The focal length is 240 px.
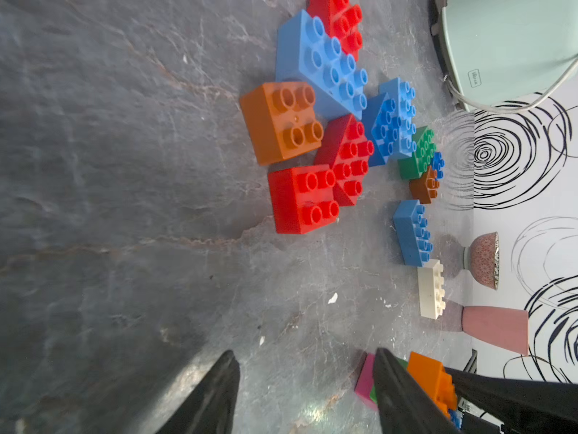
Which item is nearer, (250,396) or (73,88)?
(73,88)

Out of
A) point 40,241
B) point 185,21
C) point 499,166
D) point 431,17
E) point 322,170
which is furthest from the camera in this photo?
point 499,166

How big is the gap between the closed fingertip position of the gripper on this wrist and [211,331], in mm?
42

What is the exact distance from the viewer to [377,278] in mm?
221

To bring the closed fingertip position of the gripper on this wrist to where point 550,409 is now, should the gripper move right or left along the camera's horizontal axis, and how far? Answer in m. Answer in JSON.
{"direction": "right", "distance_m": 0.137}

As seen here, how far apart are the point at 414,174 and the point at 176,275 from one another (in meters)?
0.249

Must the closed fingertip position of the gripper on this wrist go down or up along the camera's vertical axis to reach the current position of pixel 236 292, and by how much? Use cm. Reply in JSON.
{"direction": "up", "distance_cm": 1.8}

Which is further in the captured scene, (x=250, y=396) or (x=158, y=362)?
(x=250, y=396)

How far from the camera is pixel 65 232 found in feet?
0.252

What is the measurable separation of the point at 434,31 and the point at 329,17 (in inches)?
12.55

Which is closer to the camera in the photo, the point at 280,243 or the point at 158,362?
the point at 158,362

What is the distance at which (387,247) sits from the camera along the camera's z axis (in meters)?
0.237

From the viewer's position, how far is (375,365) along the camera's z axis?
89 millimetres

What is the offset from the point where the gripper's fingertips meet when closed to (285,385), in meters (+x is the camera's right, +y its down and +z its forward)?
(-0.008, 0.038, 0.043)

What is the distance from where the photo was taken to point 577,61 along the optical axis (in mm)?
314

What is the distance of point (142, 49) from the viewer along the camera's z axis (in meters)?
0.092

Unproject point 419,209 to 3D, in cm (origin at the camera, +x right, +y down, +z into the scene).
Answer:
(13.8, -0.7, 24.6)

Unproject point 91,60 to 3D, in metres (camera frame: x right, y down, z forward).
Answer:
(-0.063, -0.047, 0.082)

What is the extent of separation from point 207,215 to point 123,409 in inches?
2.73

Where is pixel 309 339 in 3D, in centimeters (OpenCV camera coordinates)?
(1.4, 7.3, 15.3)

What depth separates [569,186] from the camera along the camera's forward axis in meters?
0.538

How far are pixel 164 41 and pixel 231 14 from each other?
0.040m

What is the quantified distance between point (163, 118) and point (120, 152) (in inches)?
0.78

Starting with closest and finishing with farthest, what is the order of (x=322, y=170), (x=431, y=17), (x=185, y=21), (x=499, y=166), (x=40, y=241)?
(x=40, y=241)
(x=185, y=21)
(x=322, y=170)
(x=431, y=17)
(x=499, y=166)

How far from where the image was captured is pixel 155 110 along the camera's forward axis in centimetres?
9.4

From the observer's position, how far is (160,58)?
0.315ft

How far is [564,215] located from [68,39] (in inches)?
34.01
